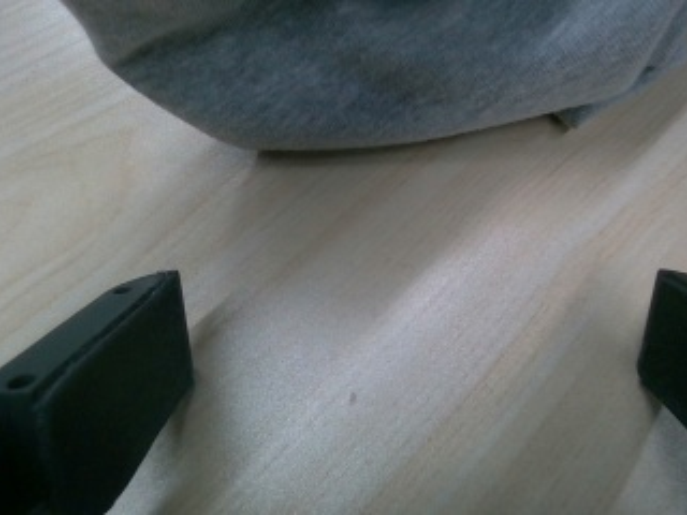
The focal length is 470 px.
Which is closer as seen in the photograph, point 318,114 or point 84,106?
point 318,114

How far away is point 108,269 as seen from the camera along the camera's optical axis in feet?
0.367

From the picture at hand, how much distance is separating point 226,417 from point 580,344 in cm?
7.7

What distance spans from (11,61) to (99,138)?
45mm

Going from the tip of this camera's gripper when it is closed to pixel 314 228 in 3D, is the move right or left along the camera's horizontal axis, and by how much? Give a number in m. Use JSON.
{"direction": "left", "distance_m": 0.022}

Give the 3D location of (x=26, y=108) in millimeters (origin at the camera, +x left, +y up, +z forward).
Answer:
(89, 42, 135)

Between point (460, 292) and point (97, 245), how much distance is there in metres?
0.087

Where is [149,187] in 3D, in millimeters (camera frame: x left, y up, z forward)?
(50, 18, 122)

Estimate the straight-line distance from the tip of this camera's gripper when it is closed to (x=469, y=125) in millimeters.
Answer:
44

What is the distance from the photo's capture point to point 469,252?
0.110 m

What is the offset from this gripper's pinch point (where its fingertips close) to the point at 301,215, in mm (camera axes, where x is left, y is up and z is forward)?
(26, 18, 3)

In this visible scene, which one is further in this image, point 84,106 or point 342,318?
point 84,106

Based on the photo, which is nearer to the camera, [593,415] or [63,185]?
[593,415]

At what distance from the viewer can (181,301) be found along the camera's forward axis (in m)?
0.085

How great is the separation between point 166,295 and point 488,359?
6.5cm

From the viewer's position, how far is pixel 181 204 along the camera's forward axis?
119 mm

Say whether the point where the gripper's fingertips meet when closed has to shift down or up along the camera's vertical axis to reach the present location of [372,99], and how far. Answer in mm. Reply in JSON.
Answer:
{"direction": "up", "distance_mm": 43}

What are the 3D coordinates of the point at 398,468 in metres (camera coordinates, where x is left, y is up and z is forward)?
(-0.011, -0.041, 0.090)

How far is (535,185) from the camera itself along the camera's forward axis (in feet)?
0.384

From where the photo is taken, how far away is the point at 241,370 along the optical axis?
10.0 cm

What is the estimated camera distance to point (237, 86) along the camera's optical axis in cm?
9.8

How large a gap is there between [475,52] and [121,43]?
7.1cm

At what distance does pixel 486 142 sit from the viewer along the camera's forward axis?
4.86 inches

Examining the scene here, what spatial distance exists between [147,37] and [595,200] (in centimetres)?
10.7

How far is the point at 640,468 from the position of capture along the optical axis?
8.7cm
